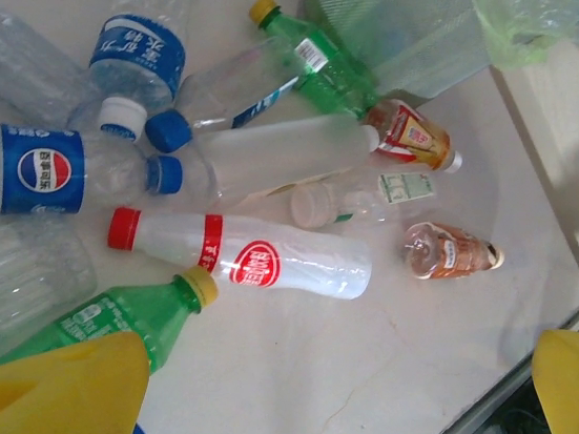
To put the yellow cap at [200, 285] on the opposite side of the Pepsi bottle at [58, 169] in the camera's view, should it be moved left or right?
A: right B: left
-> B
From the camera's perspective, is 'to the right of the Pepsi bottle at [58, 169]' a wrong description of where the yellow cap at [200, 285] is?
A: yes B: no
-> B
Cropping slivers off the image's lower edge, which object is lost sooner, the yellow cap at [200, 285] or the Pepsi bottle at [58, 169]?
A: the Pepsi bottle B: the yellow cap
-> B
